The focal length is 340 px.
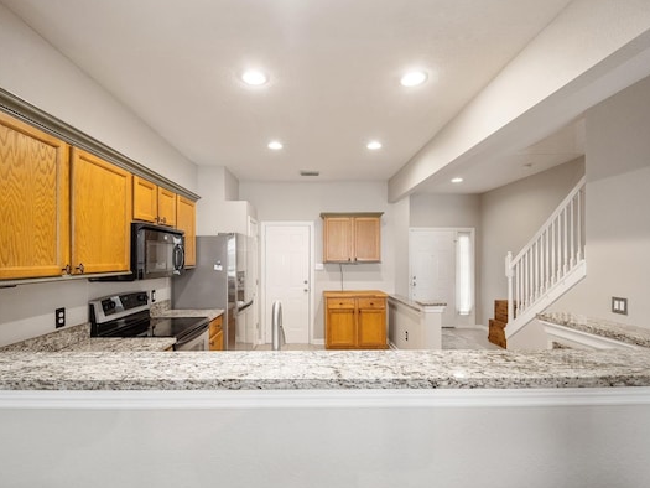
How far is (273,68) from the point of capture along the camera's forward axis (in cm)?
219

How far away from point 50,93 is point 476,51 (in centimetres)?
251

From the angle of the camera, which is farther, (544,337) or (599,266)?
(544,337)

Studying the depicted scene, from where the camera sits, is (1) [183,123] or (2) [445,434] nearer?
(2) [445,434]

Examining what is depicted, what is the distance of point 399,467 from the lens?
96cm

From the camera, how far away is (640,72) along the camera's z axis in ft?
7.22

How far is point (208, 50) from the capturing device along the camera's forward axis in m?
1.98

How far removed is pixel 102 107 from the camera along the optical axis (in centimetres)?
238

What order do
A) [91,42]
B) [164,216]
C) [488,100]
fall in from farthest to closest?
1. [164,216]
2. [488,100]
3. [91,42]

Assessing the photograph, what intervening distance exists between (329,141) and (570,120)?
7.19 feet

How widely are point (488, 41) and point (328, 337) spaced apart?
4112 millimetres

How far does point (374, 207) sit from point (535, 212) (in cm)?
246

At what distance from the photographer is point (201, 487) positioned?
3.04 ft

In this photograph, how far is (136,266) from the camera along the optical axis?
7.88ft

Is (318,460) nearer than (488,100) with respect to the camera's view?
Yes

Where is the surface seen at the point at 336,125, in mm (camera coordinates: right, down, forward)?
(95, -1106, 3181)

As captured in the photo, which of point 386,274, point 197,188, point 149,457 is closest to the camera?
point 149,457

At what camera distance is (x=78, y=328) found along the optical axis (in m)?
2.24

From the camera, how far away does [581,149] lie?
13.7ft

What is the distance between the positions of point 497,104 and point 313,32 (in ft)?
4.28

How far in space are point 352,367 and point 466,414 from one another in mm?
344

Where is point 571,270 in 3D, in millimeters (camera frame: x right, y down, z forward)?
(2391, 264, 3387)

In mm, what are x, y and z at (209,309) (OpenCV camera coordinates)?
(-1309, 737, 3716)
